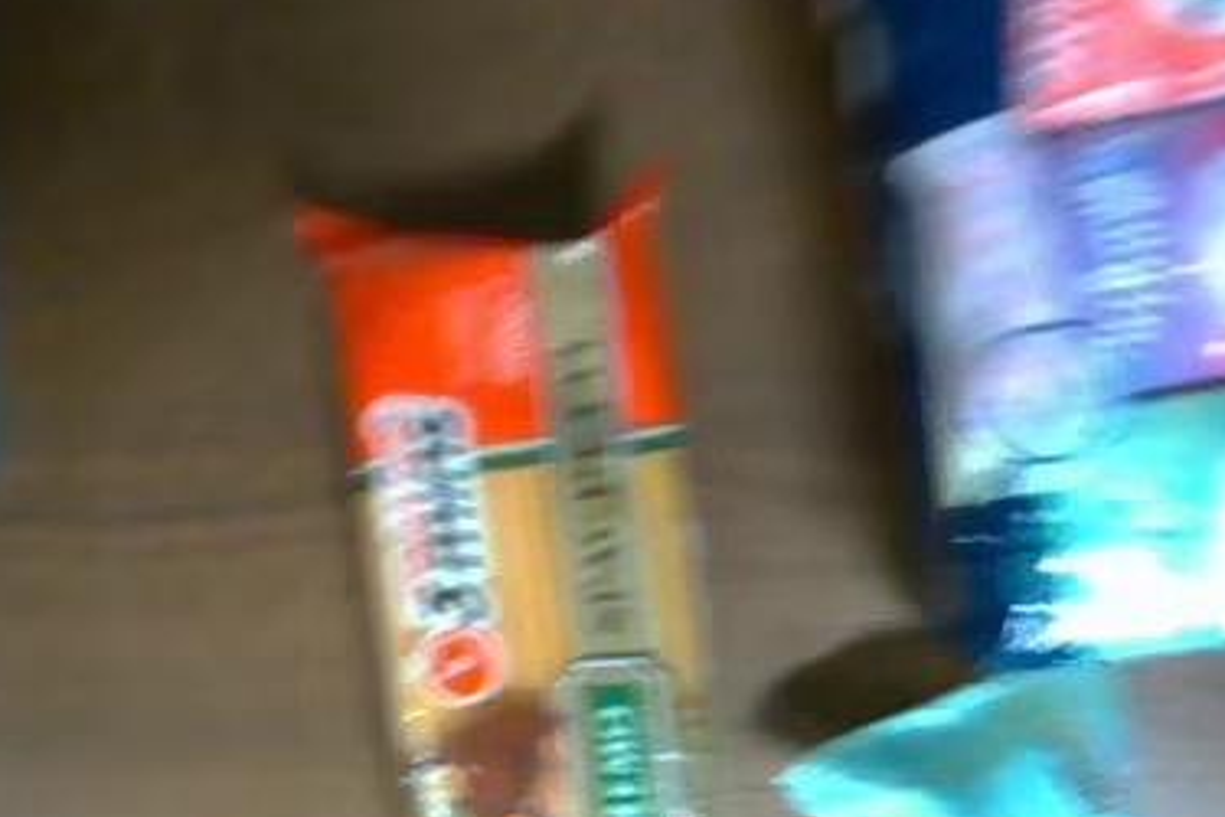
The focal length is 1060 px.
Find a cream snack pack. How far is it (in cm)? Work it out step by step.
Location: (514, 433)
Edge pixels: (391, 694), (699, 659)
Span in pixels = √((699 − 391)² + (694 − 659)²) = 310 px
Actual span ≈ 7.7 cm
Distance from the camera = focal length × actual span ÷ span in pixels = 1060 × 7.7 ÷ 310 = 26.3 cm
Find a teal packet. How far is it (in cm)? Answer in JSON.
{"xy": [978, 789], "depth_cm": 24.7}
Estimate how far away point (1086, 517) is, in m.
0.215
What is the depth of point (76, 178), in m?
0.298
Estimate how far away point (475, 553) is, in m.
0.257
